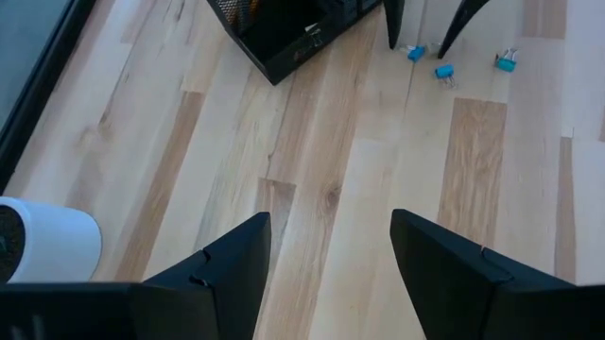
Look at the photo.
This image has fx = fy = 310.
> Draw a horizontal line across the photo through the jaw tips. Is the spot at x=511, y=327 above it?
no
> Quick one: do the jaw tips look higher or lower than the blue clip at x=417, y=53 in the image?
lower
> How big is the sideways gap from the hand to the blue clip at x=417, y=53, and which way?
104 mm right
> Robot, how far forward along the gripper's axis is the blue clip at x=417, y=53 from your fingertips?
238 mm
